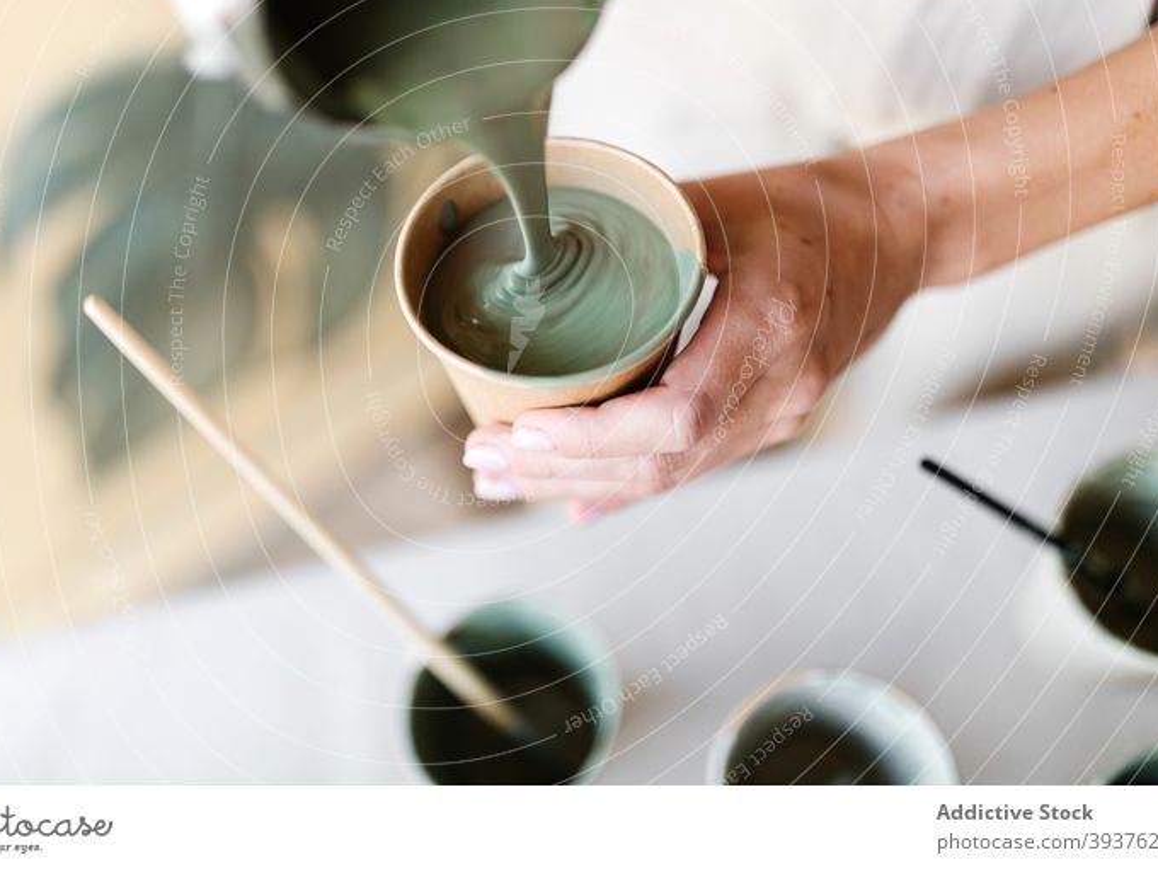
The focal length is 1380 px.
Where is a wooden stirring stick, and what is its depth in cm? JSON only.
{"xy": [309, 527], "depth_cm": 39.6}
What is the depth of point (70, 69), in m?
0.377
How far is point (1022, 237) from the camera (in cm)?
43.3
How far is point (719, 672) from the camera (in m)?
0.416
